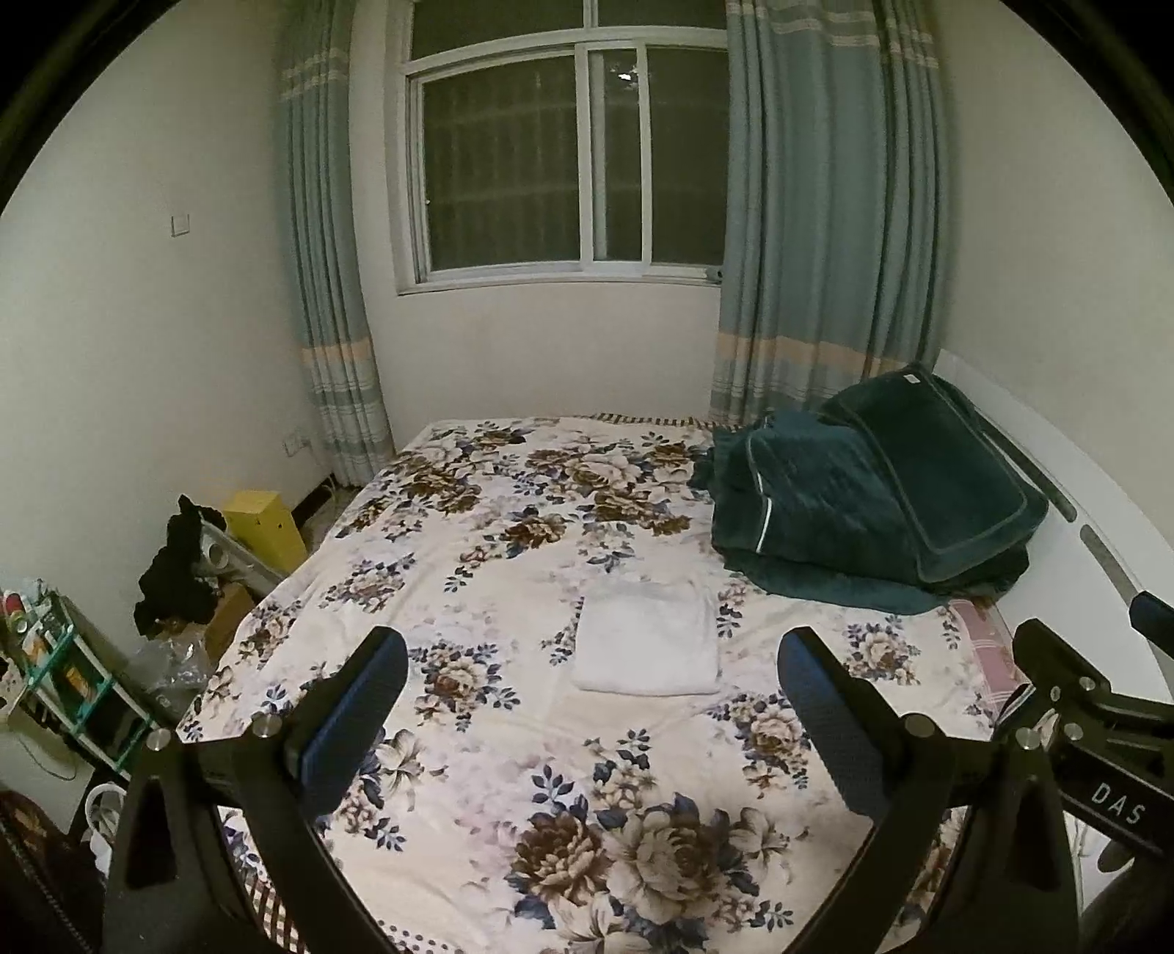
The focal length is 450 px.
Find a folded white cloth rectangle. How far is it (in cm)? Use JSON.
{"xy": [648, 637], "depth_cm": 78.2}
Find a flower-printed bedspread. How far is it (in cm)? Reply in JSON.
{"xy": [514, 734], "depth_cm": 62.4}
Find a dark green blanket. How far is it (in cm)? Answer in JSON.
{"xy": [866, 507], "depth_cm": 81.6}
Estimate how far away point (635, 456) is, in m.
1.288
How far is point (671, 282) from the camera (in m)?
1.412
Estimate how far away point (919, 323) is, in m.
1.181
